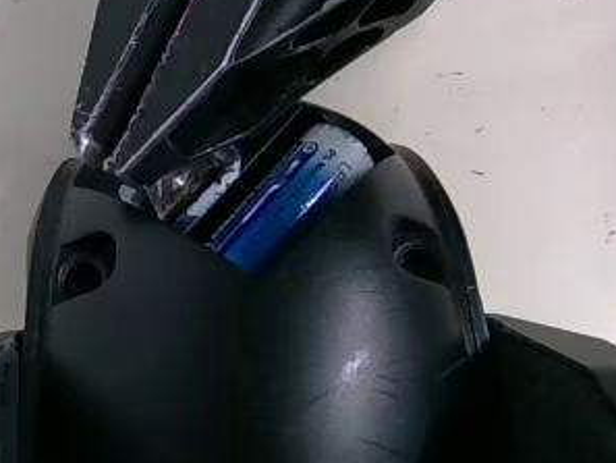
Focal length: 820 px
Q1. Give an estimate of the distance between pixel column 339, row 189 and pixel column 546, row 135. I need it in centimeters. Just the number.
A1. 7.7

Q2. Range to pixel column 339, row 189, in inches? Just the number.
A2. 3.9

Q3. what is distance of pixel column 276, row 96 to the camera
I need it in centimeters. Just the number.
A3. 10.3

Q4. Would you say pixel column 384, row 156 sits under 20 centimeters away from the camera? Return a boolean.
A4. True

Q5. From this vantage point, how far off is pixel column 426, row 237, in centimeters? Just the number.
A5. 10.2

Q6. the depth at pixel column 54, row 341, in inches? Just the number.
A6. 3.6

